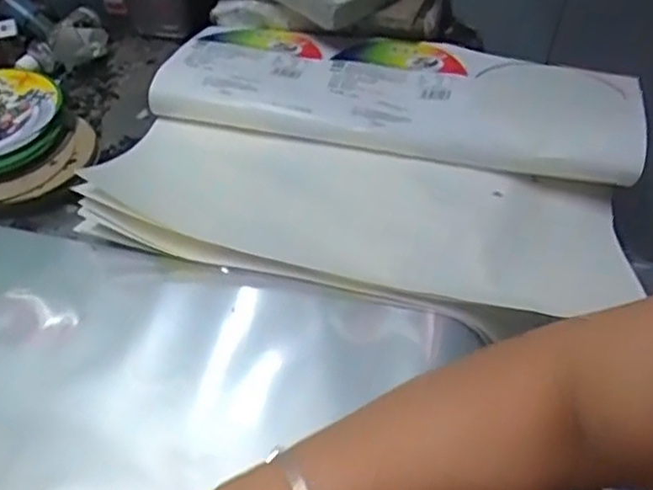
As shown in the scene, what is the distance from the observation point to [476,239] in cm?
60.4

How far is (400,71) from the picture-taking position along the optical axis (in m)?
0.708

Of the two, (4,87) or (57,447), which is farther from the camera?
(4,87)

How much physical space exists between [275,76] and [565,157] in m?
0.300

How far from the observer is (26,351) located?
581 millimetres

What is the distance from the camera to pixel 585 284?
59.6 centimetres

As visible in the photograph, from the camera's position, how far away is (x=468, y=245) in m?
0.599

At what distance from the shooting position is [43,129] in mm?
634

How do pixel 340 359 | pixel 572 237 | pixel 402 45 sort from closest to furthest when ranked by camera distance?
1. pixel 340 359
2. pixel 572 237
3. pixel 402 45

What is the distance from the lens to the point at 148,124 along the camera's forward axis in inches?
27.84

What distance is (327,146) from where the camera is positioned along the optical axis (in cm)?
66.7

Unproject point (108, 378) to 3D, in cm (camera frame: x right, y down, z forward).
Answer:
(-19.2, 11.8, 58.9)

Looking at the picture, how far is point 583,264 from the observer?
24.01 inches

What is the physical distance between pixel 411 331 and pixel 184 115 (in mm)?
329

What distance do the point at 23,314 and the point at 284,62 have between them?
361mm

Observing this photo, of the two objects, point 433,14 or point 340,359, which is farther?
point 433,14

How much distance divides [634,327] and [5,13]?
0.767 m

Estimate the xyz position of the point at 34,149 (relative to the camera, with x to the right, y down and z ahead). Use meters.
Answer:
(-0.275, -0.090, 0.626)

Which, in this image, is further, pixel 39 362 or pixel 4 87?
pixel 4 87

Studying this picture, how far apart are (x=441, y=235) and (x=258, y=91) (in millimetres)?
241

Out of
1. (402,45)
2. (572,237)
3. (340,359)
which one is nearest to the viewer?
(340,359)

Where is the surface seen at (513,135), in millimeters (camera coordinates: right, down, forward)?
(181, -105, 648)

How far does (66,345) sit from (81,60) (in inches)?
13.80
